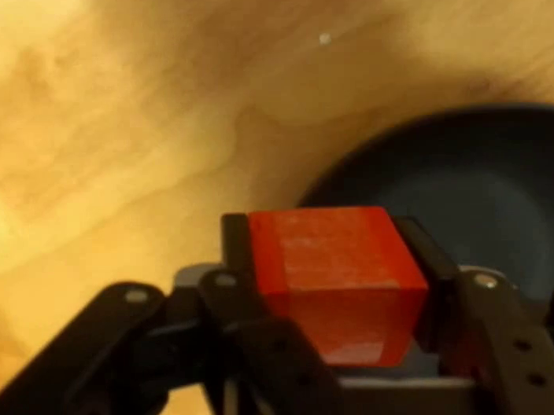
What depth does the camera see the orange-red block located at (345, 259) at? Roughly 14.0 cm from the viewpoint.
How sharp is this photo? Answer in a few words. Somewhat blurry and soft.
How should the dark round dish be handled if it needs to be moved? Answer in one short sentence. Grip it by its rim and keep it level.
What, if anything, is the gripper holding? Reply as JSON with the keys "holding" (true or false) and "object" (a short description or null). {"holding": true, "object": "red block"}
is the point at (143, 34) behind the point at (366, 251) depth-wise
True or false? True.
